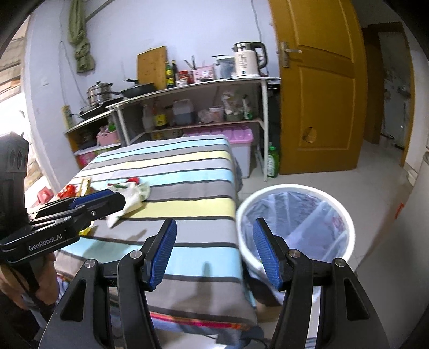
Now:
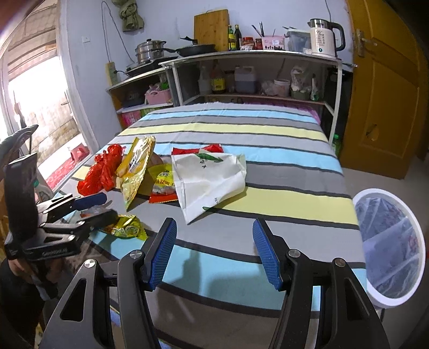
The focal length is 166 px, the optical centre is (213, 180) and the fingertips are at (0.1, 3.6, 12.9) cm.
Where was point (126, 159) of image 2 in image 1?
[78, 195]
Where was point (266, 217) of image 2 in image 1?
[154, 218]
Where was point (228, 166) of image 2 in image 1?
[129, 190]
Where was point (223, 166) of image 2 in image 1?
[127, 191]
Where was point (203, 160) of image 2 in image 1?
[117, 188]
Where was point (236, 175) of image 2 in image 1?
[133, 196]
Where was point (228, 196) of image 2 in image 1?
[129, 210]
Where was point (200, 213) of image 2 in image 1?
[115, 221]
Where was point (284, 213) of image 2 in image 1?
[166, 215]
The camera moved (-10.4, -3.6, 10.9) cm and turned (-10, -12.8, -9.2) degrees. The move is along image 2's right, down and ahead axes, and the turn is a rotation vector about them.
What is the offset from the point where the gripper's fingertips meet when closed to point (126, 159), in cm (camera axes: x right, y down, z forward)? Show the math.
In image 1: (78, 195)
Lens distortion: too large to triangulate
Estimated depth ≈ 27.8 cm
Right of the camera ≈ -16.3 cm
Down from the camera ≈ -4.0 cm
From the fingertips = (right, down, depth) - fingertips = (-16.3, -4.0, 27.8) - (0.1, 3.6, 12.9) = (-16.4, -7.6, 14.9) cm
Between the fingers? no
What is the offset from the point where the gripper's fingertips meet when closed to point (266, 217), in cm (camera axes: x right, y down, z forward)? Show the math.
In image 1: (154, 218)
Lens distortion: too large to triangulate
Estimated depth ≈ 17.8 cm
Right of the camera ≈ 6.1 cm
Down from the camera ≈ 4.1 cm
From the fingertips = (right, down, depth) - fingertips = (6.1, 4.1, 17.8) - (0.1, 3.6, 12.9) = (6.0, 0.5, 4.9) cm
Between the fingers? no
